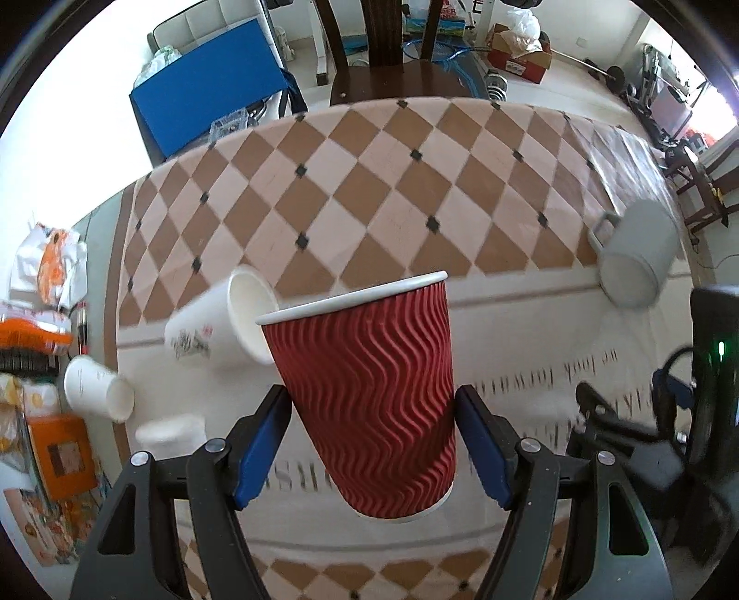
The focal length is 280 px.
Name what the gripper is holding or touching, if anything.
A red ribbed paper cup
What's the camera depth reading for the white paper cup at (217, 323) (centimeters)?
Maybe 17.5cm.
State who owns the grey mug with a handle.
I can't tell who owns the mug from this photo.
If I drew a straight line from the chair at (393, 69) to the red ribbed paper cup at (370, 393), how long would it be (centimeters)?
About 104.0cm apart.
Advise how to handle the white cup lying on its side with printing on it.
Grip it gently to avoid crushing it
